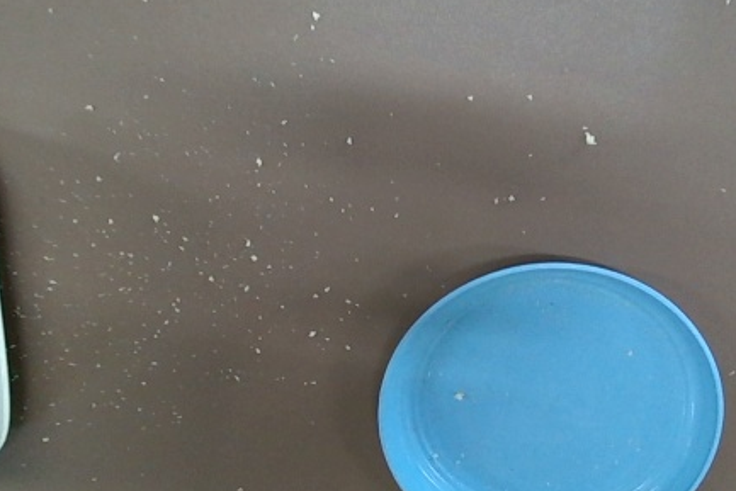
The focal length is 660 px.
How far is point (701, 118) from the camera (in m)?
0.343
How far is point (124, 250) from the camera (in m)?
0.381
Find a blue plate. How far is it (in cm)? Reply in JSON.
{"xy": [553, 401], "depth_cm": 39.7}
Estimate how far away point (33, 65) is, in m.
0.347
